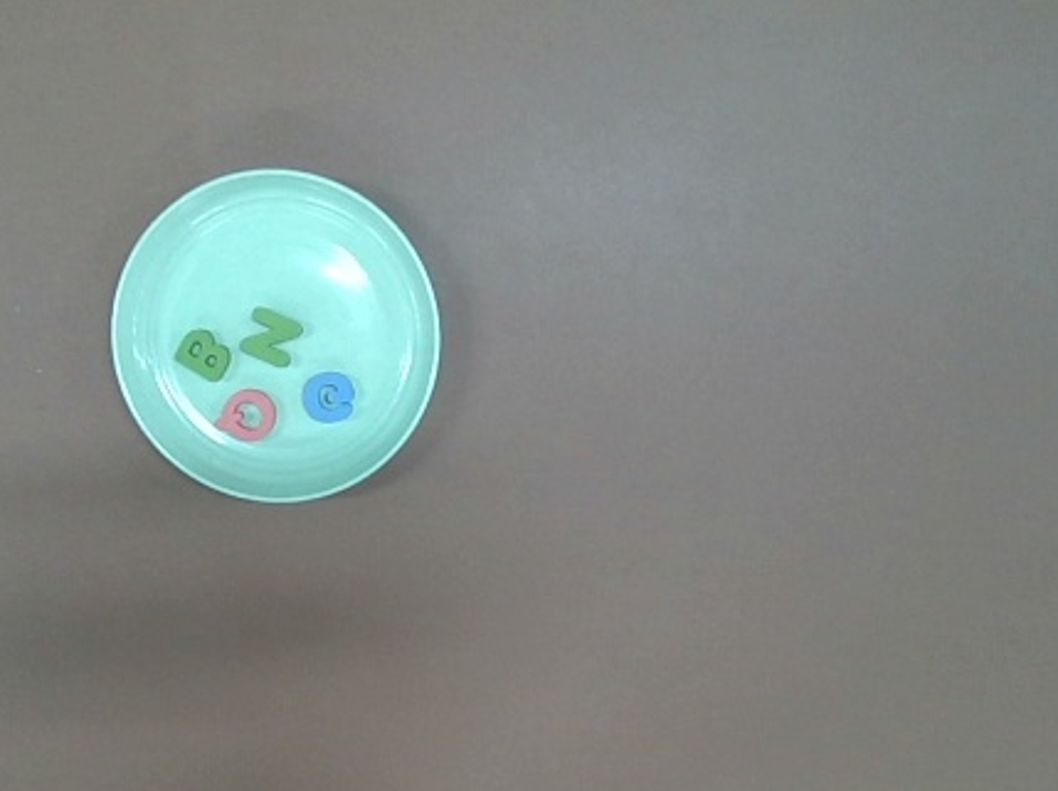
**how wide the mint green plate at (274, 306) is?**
About 0.198 meters

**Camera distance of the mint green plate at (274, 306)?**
About 0.591 meters

